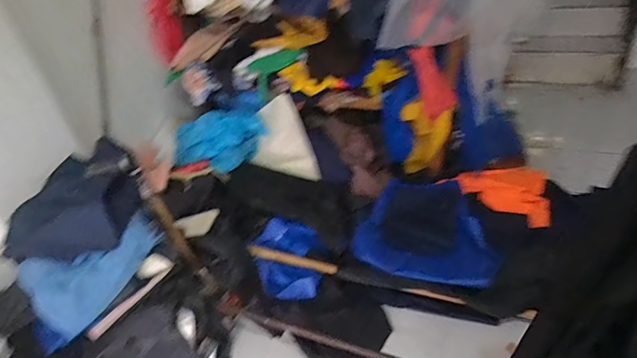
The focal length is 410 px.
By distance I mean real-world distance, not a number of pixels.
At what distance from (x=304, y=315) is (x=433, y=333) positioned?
1.661 ft

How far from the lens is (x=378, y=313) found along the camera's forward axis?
1600mm

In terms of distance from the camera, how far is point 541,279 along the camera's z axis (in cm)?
144.1

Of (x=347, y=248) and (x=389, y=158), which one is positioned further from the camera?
(x=389, y=158)

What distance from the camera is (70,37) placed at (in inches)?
63.34

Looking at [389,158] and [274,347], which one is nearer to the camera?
[274,347]

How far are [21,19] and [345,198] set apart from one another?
1.432 m

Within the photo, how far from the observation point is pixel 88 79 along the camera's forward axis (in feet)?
5.541

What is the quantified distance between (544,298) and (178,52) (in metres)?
2.117

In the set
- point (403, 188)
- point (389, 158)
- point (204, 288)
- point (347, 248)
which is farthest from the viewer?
point (389, 158)

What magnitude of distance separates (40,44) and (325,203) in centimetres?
130.0

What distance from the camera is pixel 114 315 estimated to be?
1379 mm

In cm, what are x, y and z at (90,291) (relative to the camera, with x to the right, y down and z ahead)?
(-76.6, 37.9, 136.6)

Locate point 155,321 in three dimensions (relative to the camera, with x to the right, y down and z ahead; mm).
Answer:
(-555, 486, 1384)

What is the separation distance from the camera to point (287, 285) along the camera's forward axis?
1.614 metres

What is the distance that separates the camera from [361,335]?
5.281ft

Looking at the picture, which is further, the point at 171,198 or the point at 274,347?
the point at 171,198

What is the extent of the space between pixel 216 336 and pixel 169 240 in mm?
399

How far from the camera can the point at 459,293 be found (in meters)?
1.507

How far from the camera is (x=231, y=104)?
6.546ft

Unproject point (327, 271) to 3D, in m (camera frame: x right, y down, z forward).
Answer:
(0.034, 0.363, 1.595)

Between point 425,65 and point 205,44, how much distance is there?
1.265m

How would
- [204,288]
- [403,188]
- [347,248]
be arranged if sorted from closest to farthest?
1. [204,288]
2. [347,248]
3. [403,188]
